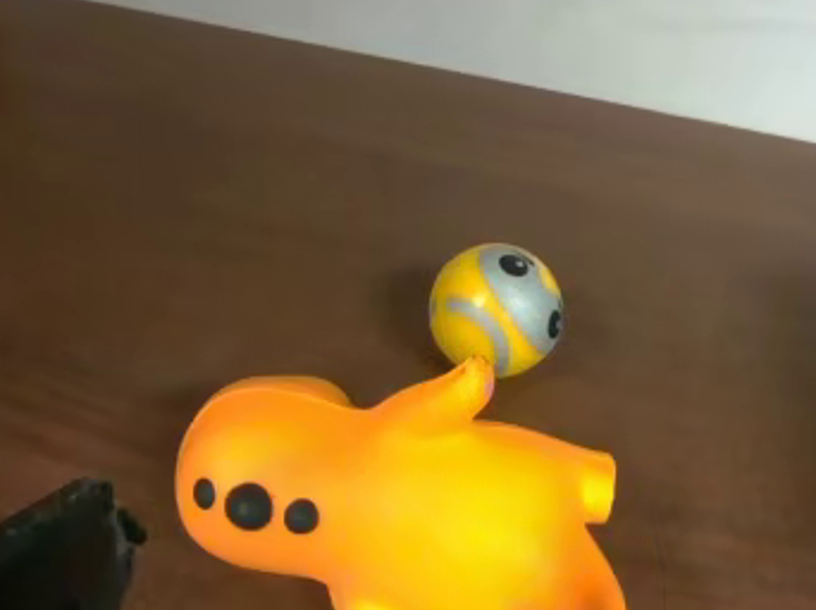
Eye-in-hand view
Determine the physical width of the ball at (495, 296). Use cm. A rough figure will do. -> 5 cm.
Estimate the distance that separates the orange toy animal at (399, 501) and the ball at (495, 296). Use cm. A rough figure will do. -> 11 cm.
